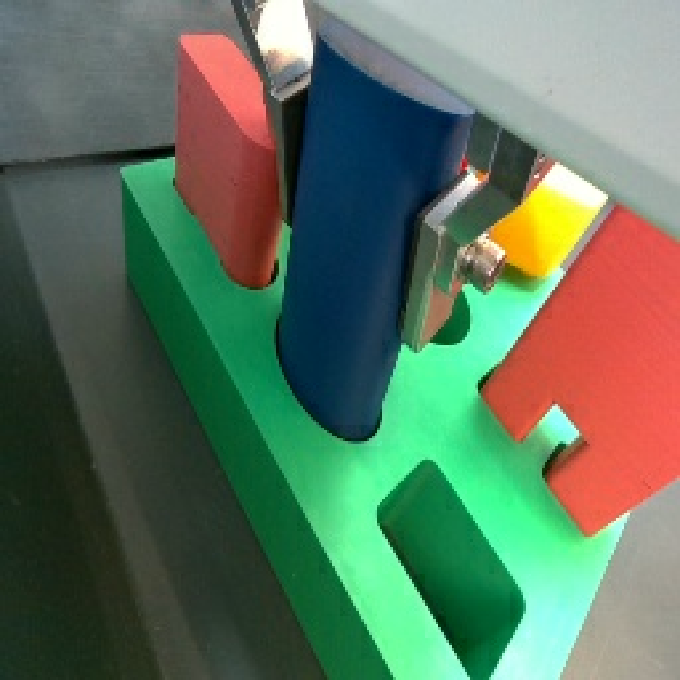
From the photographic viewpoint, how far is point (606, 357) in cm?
15.0

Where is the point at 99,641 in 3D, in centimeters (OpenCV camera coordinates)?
(-8.2, 7.9, 14.5)

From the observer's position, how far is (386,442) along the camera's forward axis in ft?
0.538

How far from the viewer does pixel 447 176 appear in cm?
11.9

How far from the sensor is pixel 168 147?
29.0 cm

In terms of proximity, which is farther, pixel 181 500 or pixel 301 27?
pixel 181 500

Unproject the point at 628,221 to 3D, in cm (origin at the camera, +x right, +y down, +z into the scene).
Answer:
(9.7, -3.0, 13.5)

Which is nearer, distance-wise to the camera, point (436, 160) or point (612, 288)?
point (436, 160)

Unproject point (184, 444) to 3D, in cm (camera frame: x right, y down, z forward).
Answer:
(-6.7, 3.5, 19.0)

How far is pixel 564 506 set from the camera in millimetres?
176

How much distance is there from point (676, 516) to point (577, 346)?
0.192 m

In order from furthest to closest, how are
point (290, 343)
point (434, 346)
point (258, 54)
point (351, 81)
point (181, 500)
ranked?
1. point (434, 346)
2. point (181, 500)
3. point (290, 343)
4. point (258, 54)
5. point (351, 81)

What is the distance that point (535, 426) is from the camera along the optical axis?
0.195 metres

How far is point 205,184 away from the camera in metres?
0.176

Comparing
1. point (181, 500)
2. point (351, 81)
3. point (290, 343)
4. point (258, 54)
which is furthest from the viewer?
point (181, 500)

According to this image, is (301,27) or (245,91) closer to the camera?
(301,27)

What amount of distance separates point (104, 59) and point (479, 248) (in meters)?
0.285

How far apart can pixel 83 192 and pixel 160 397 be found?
0.399 ft

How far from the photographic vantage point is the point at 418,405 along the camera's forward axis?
179 mm

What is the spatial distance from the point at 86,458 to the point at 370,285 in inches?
5.23

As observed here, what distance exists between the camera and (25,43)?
0.272 metres

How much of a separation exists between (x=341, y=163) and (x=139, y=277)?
0.135m

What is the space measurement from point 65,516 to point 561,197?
25.5cm
